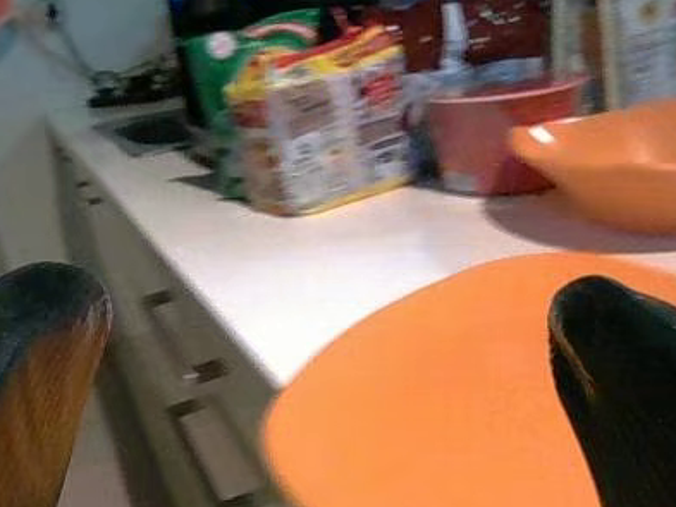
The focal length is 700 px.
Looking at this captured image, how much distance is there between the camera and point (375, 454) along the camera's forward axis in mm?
263

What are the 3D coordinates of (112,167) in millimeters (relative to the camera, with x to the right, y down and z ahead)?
(-307, -117, 920)

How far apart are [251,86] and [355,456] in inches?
15.30

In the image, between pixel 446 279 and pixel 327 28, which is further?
pixel 327 28

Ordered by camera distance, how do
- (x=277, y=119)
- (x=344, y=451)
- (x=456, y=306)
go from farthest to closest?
(x=277, y=119) → (x=456, y=306) → (x=344, y=451)

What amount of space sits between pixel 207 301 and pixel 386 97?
26.4 cm

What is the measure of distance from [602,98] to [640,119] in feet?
0.27

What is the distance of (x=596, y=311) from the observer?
9.2 centimetres

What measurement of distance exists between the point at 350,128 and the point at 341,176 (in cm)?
4.2

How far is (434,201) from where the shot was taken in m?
0.59

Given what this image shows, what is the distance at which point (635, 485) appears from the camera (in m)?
0.08

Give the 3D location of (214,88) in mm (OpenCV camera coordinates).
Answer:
(-116, -154, 640)

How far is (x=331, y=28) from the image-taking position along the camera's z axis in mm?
679

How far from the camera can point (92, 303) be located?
9.2 cm

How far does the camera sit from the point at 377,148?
2.031 ft

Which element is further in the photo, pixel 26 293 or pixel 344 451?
pixel 344 451

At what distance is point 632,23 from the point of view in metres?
0.59

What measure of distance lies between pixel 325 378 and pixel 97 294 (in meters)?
0.22

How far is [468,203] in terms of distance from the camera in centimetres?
57.6

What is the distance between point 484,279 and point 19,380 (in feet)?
1.09

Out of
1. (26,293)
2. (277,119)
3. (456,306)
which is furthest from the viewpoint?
(277,119)

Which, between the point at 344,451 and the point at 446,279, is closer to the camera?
the point at 344,451

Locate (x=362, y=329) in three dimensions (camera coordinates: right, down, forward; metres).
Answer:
(0.011, 0.038, 0.348)
